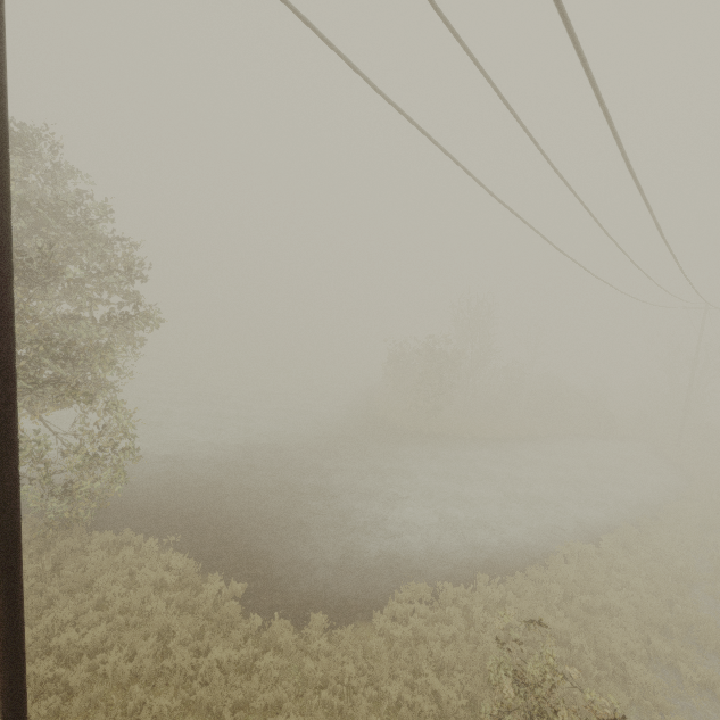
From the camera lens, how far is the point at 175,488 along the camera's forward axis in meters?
14.7

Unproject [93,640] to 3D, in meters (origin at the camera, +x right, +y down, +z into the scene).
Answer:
(-5.82, 6.14, 7.97)

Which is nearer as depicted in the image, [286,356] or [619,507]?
[619,507]

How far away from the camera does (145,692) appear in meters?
7.19

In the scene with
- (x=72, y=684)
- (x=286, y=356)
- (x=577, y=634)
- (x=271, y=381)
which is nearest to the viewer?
(x=72, y=684)

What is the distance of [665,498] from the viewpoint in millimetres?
20886

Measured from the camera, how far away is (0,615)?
13.7 feet

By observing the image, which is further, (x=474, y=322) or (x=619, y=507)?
(x=474, y=322)

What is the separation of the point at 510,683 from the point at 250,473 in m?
13.2

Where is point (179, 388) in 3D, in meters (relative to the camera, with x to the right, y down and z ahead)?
(-14.27, 2.28, 28.73)

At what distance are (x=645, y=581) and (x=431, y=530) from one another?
737cm

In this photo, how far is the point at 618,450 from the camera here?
2914cm

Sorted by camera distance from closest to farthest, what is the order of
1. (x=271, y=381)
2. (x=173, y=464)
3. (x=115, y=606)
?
(x=115, y=606), (x=173, y=464), (x=271, y=381)

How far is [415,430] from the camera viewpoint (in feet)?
86.5

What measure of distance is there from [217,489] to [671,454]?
34628 mm

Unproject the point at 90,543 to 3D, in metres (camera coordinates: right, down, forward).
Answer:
(-8.17, 5.56, 11.05)

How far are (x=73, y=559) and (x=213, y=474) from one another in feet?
21.0

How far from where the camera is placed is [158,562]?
33.7 feet

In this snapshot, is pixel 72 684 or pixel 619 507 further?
pixel 619 507

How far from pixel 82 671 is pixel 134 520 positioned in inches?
214

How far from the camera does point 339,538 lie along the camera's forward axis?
13.1 m
